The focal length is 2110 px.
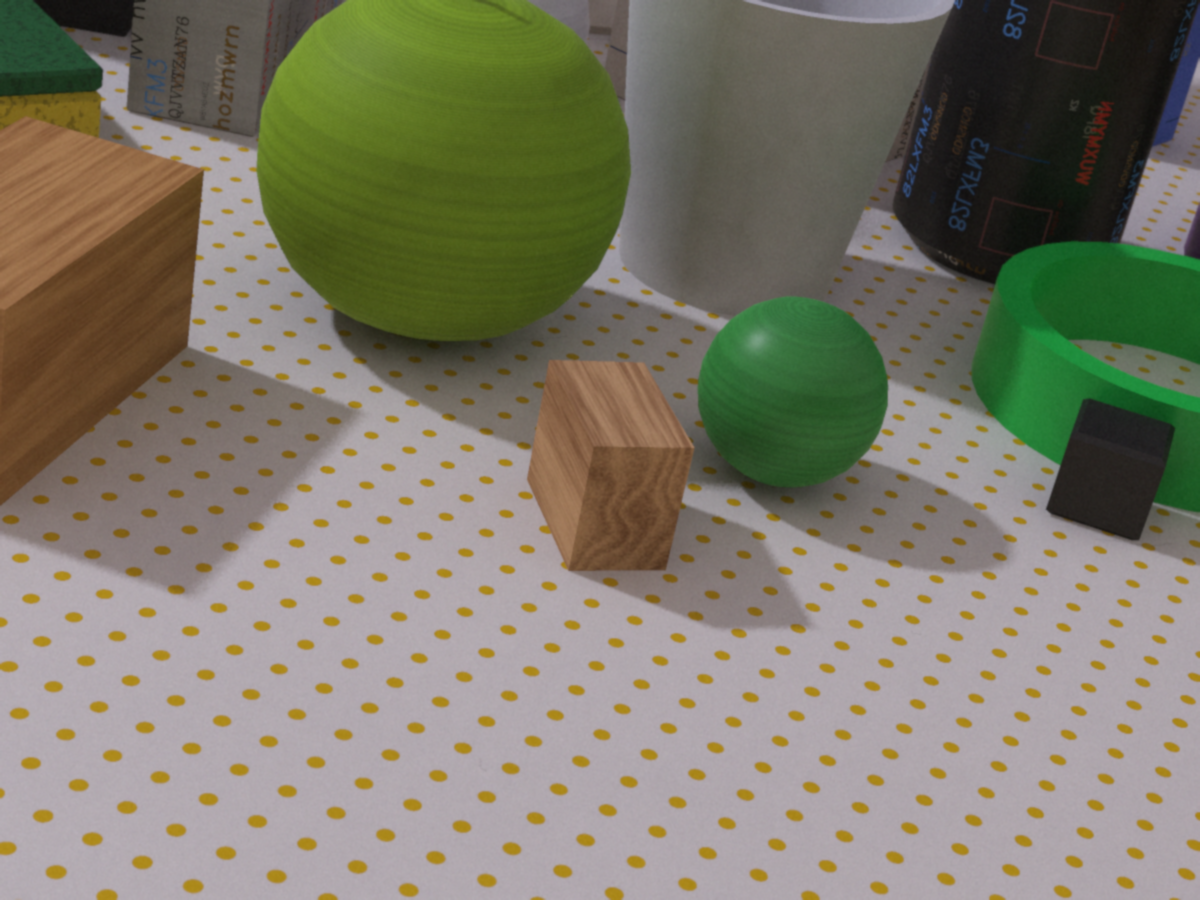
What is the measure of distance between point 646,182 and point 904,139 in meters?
0.146

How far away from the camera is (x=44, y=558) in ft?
1.239

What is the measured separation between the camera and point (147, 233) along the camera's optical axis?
1.366ft

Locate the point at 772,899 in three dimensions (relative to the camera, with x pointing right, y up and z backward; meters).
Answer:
(0.027, -0.071, -0.333)

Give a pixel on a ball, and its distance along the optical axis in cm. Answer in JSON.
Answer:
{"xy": [792, 392], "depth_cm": 42.3}

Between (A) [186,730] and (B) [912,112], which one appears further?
(B) [912,112]

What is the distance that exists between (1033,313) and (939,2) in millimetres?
78

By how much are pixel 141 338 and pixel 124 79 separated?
172 mm

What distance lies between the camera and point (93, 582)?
37.4cm

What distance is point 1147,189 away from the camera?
0.649m

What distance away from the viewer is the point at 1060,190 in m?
0.543

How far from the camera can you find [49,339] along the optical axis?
38.8cm

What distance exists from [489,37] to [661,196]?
0.082m

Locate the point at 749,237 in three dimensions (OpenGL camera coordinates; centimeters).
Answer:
(3.6, 5.1, -50.3)

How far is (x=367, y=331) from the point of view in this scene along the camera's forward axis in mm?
475

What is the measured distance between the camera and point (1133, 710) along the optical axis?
39.8cm

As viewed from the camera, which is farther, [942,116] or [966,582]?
[942,116]
